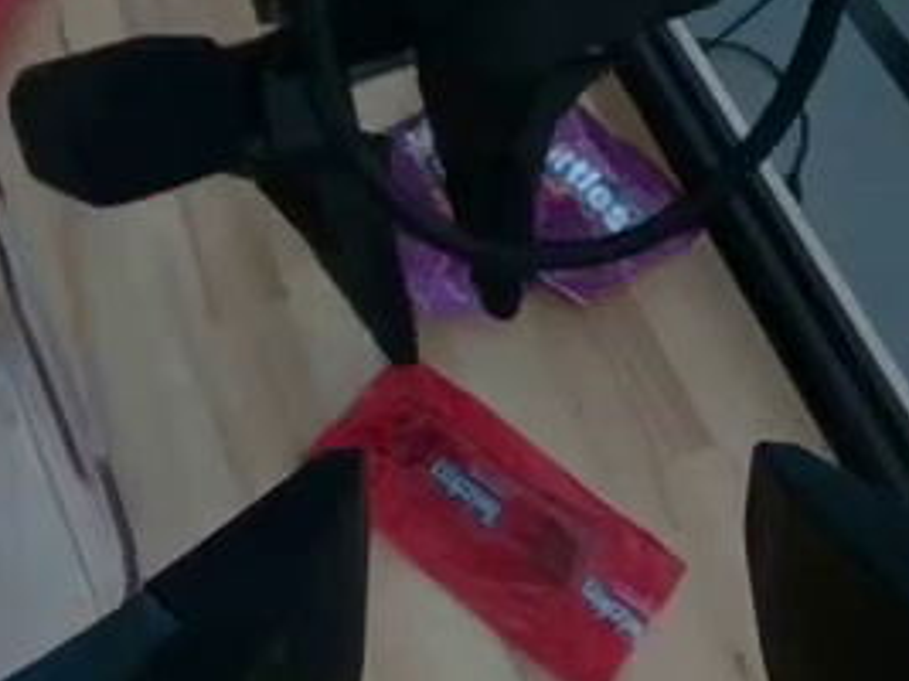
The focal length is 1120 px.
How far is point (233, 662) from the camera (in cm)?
6.5
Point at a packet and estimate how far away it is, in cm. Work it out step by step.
Position in the image: (505, 529)
Endpoints: (349, 410), (639, 636)
Size in pixels = √((639 − 349)² + (636 − 410)²) = 368 px
True size ≈ 10.9 cm
Depth = focal length × true size ÷ size in pixels = 1120 × 10.9 ÷ 368 = 33.2 cm
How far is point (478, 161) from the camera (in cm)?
30.6
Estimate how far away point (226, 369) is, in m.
0.35
